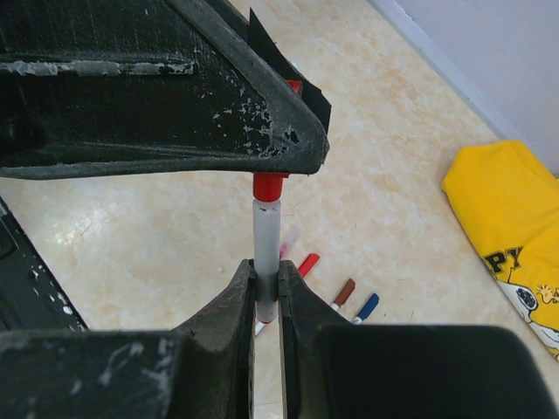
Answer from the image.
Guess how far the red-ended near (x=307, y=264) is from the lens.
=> Maybe 18.3 in.
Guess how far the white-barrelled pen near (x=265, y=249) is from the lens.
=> Maybe 4.7 in.
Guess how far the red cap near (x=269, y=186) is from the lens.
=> Maybe 4.1 in.
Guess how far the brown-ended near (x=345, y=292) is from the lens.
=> Maybe 18.3 in.
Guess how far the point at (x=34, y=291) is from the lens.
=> Maybe 15.8 in.
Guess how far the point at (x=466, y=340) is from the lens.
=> Maybe 1.3 in.
